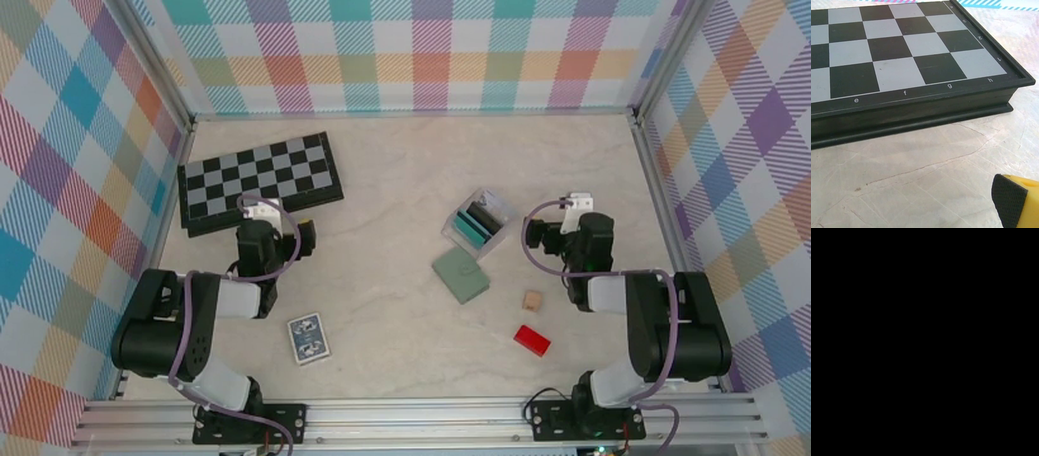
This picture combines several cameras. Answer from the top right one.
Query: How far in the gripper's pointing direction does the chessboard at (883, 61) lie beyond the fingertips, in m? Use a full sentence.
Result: Counting only the direction the gripper points, the chessboard at (883, 61) is ahead of the jaw tips by 0.114 m.
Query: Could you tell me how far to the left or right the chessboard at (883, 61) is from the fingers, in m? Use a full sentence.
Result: With respect to the gripper tips, the lateral displacement of the chessboard at (883, 61) is 0.015 m to the left.
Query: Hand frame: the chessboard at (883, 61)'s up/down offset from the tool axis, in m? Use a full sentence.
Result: To line the gripper up with the chessboard at (883, 61) in its own frame, it must move 0.039 m up.
